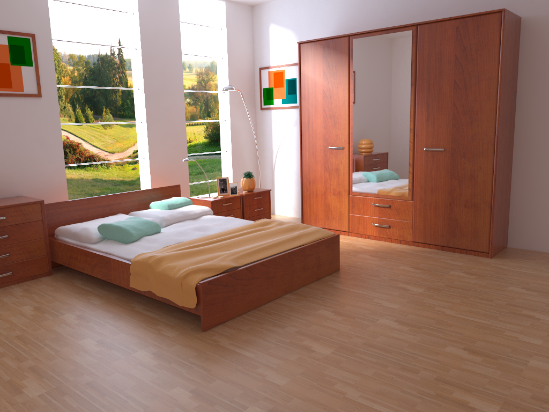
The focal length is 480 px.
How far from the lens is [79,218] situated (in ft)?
13.7

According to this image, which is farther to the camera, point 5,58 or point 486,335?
point 5,58

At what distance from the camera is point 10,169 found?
3.94 metres

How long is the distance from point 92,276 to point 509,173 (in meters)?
3.63

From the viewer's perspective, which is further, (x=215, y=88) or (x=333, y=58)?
(x=215, y=88)

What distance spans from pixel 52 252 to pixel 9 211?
0.50 meters

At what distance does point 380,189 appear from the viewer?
4.58 m

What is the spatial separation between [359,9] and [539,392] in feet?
13.3

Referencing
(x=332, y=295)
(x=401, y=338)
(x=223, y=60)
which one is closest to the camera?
(x=401, y=338)

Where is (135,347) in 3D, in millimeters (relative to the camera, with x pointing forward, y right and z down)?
(2569, -749, 766)

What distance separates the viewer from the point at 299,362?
2.37 meters

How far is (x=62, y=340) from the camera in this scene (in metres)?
2.68

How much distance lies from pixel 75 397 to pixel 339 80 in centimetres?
366

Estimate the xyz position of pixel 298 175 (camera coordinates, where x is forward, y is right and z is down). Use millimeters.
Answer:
(5801, 291, -370)

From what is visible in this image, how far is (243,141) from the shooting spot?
597 cm

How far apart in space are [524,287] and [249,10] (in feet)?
14.4

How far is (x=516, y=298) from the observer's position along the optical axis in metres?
3.12

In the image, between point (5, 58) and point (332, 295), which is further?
point (5, 58)

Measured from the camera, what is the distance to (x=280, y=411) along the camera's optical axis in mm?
1970

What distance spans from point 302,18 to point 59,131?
293 centimetres

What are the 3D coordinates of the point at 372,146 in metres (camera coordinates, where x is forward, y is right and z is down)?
(4.56, 0.94, -0.57)

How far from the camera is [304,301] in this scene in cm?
317

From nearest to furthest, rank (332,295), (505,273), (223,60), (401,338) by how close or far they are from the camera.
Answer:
(401,338)
(332,295)
(505,273)
(223,60)
